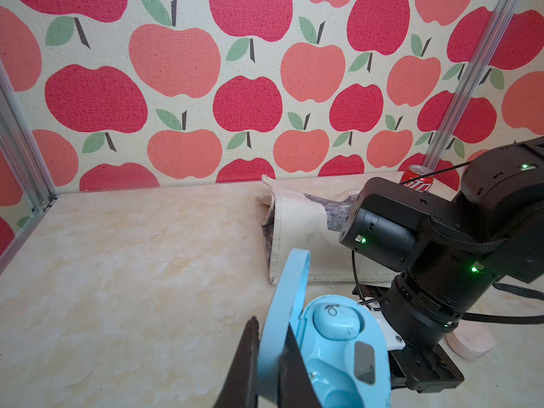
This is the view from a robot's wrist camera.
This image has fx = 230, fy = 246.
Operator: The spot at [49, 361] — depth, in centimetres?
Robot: 27.2 centimetres
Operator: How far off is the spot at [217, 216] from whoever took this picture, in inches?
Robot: 20.4 inches
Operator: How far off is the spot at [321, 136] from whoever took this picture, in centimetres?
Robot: 71.0 centimetres
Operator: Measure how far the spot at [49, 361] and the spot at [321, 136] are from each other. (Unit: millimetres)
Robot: 714 millimetres
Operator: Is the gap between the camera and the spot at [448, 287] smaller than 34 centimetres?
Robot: Yes
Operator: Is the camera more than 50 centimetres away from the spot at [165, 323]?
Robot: No
